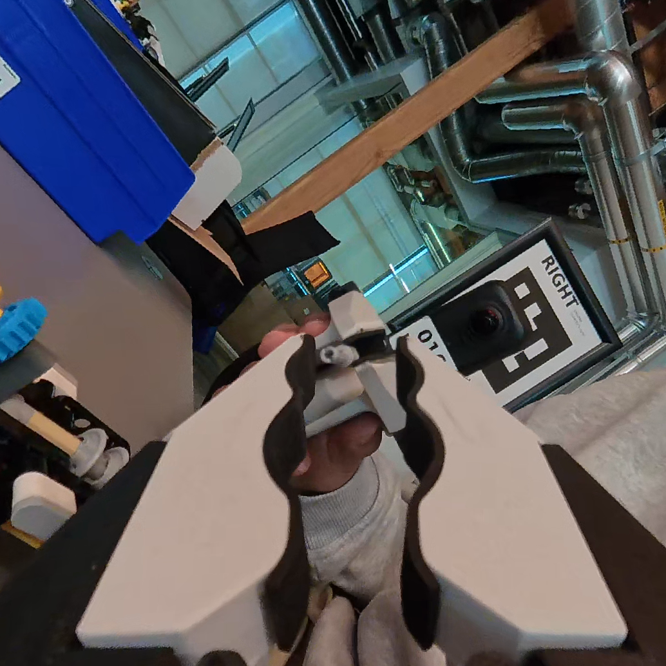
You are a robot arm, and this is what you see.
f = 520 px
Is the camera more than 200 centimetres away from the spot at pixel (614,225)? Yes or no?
Yes
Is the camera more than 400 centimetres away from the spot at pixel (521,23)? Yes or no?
No
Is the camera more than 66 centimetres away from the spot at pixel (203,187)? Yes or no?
No
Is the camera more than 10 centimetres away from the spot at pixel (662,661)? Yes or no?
No
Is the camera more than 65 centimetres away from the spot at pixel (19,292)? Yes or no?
No
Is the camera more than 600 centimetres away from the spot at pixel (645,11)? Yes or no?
No
